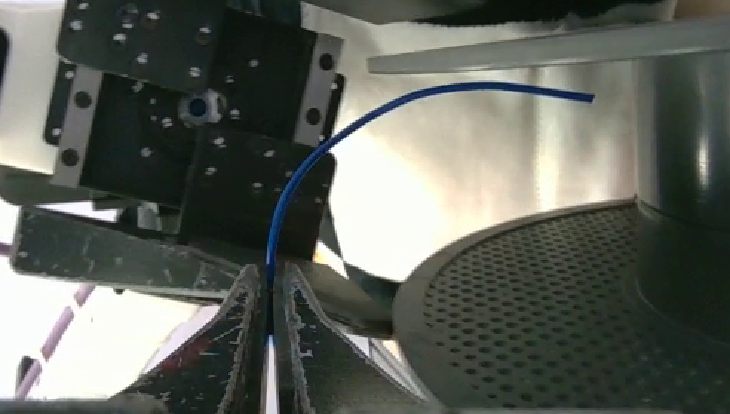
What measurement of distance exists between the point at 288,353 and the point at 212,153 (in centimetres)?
12.2

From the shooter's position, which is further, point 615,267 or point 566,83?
point 566,83

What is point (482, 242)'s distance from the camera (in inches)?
7.85

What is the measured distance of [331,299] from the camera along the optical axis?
0.559 ft

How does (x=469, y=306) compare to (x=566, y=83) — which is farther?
(x=566, y=83)

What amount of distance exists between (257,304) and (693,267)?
0.09 meters

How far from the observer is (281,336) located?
0.324 ft

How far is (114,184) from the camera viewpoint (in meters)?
0.21

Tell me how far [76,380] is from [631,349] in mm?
352

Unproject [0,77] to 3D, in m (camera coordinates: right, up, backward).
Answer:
(-0.120, 0.042, -0.198)

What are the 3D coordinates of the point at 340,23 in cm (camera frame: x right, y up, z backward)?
(-1.0, 6.9, -23.8)

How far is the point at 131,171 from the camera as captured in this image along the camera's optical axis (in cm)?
21.0

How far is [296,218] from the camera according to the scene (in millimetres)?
219

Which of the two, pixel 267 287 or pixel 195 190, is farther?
pixel 195 190

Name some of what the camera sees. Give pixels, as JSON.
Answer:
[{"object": "cable", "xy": [362, 120]}]

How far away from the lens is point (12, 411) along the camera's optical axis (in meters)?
0.03

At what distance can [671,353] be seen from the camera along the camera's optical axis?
131mm

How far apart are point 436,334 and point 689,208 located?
5.9cm
